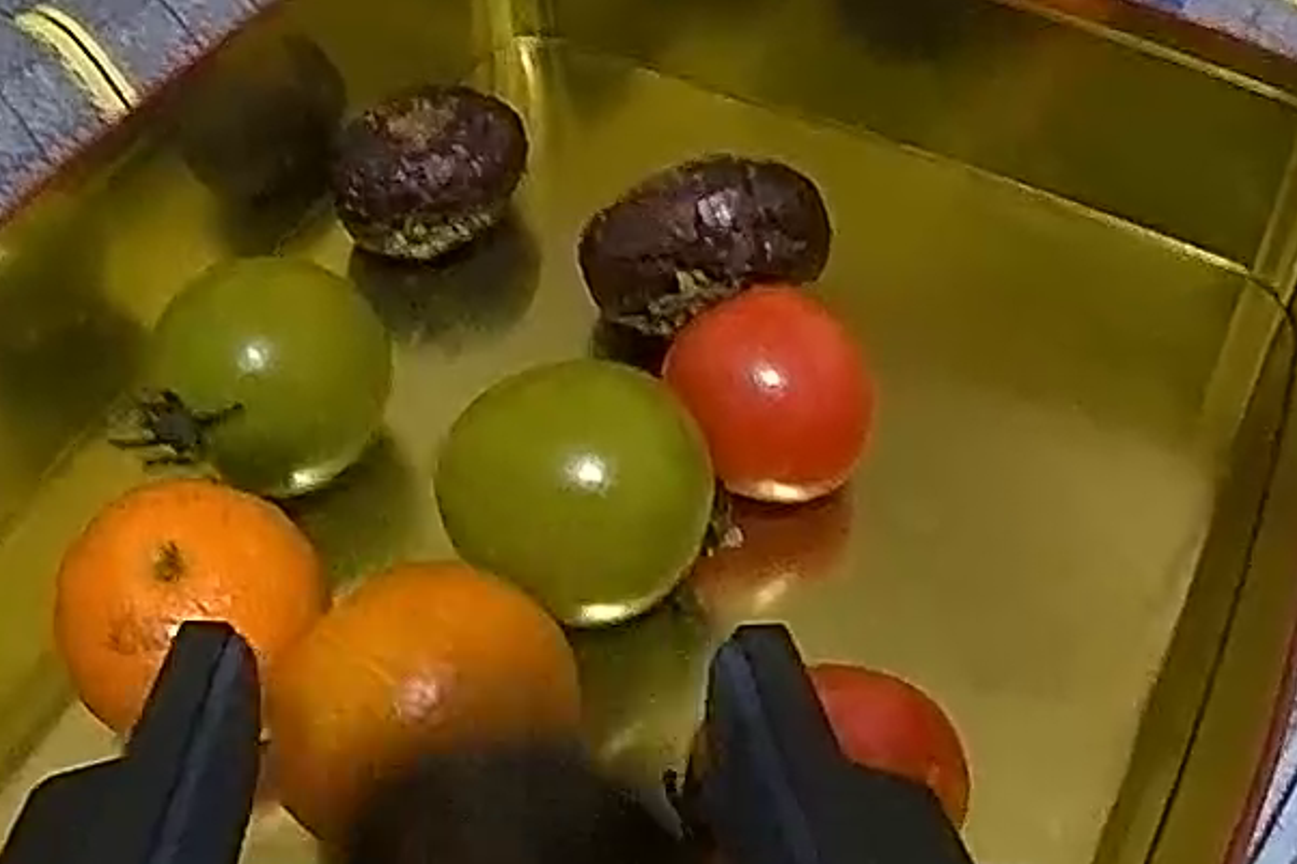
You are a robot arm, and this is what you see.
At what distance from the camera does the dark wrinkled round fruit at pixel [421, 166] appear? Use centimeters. roughly 22.6 cm
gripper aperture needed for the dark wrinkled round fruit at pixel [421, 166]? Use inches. roughly 1.4 in
